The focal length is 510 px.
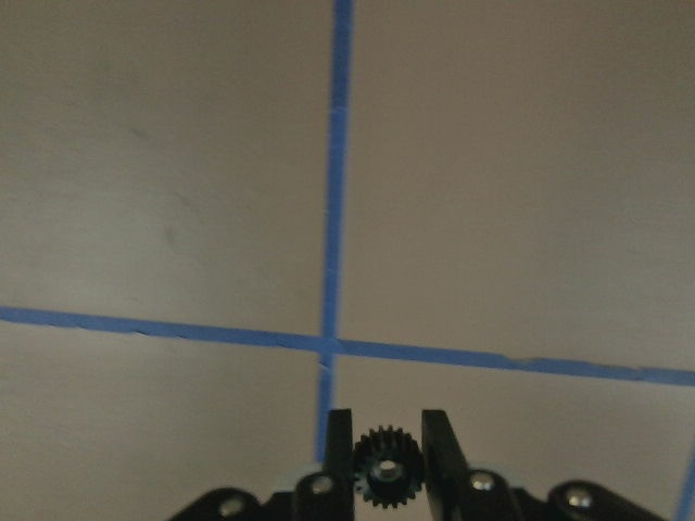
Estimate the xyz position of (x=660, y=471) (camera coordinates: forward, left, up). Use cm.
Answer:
(32.5, -20.1, -13.7)

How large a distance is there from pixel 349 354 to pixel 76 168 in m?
0.190

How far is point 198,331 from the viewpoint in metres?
0.309

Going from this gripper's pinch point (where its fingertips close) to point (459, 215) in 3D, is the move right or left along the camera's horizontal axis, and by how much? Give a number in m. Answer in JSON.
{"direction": "right", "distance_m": 0.050}

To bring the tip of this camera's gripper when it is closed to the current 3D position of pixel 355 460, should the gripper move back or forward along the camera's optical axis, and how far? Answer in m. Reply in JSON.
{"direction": "back", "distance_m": 0.030}

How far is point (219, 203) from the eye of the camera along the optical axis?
0.286 m

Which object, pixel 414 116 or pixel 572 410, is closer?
pixel 414 116

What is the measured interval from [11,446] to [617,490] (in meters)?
0.404

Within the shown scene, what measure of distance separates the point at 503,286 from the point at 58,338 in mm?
273

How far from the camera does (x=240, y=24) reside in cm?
26.1

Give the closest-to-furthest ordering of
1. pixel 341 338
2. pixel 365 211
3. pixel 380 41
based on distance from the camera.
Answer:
pixel 380 41 < pixel 365 211 < pixel 341 338

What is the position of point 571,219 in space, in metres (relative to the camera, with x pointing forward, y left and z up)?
(0.283, -0.124, 0.023)

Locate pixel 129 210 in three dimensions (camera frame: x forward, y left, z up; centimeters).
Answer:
(28.9, 12.6, 2.9)

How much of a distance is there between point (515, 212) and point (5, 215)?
0.959ft

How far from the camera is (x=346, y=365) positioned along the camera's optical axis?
312 millimetres

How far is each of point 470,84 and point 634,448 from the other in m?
0.250

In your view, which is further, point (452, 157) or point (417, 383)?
point (417, 383)

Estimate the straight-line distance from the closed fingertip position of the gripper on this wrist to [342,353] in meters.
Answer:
0.150

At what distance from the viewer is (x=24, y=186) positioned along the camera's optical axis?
287 mm

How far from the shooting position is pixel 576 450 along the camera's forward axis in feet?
1.060

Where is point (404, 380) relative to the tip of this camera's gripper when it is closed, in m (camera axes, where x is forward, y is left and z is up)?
(0.153, -0.022, -0.017)

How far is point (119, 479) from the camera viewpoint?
341mm

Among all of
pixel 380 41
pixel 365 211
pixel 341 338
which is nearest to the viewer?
pixel 380 41

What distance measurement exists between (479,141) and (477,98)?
23 mm

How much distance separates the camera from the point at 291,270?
0.296 meters

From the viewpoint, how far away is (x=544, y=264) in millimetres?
290

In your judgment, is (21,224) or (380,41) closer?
(380,41)
